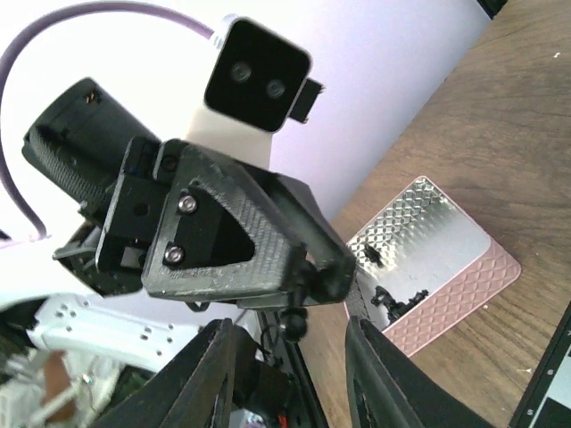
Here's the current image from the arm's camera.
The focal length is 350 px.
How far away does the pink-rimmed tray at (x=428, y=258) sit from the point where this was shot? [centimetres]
Roughly 42.1 centimetres.
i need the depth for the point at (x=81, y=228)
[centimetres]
About 28.7 centimetres.
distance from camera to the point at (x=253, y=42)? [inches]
Roughly 6.2 inches.
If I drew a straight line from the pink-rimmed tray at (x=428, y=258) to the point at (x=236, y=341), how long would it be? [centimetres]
About 25.7 centimetres, straight-line.
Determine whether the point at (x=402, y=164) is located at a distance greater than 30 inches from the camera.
No
